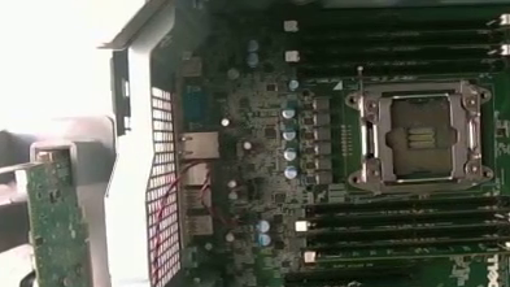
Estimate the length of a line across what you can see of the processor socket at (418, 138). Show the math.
Physical size ≈ 8.4 cm
Endpoints: (361, 140), (480, 136)
Size in the image = sqrt((480 - 361)^2 + (140 - 136)^2) = 119 px
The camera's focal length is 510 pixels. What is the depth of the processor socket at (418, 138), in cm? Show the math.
Depth = focal length * physical size / size in the image = 510 * 8.4 / 119 = 36.0 cm
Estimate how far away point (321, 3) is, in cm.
34.1
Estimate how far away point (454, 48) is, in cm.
35.6
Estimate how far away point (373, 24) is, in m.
0.355
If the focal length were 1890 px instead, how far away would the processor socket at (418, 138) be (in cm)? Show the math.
Depth = focal length * physical size / size in the image = 1890 * 8.4 / 119 = 133.4 cm
